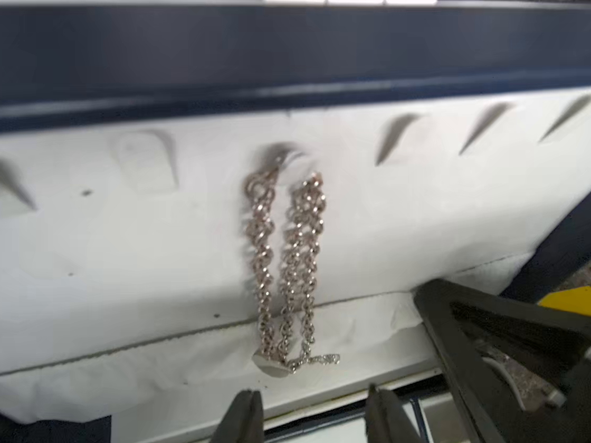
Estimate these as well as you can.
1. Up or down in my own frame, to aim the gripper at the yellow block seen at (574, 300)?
down
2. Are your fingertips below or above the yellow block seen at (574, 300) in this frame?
below
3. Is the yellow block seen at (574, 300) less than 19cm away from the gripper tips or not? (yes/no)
no
